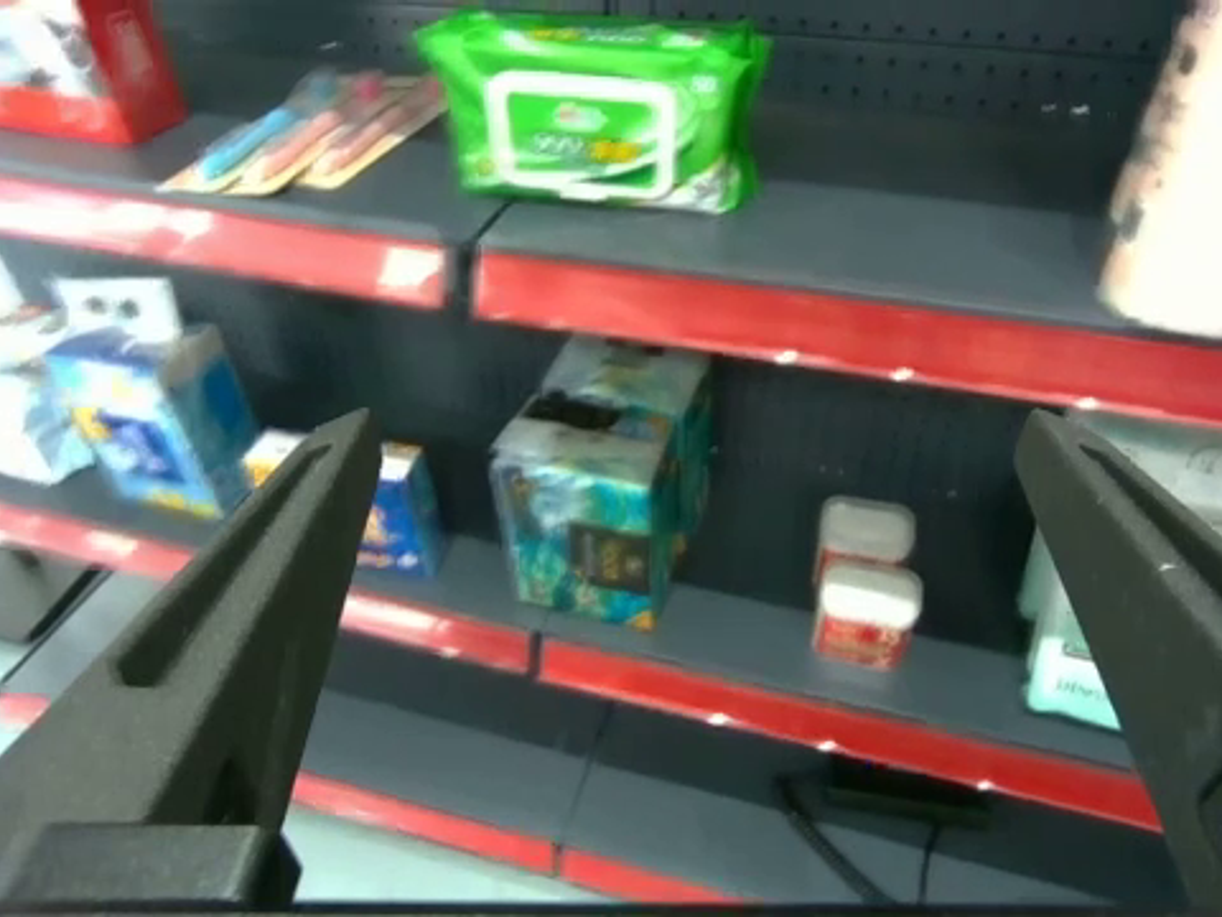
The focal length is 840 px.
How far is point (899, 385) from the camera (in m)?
0.820
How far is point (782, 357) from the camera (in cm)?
48.4
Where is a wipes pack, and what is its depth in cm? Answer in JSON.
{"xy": [589, 108], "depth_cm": 49.9}
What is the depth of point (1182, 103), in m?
0.398
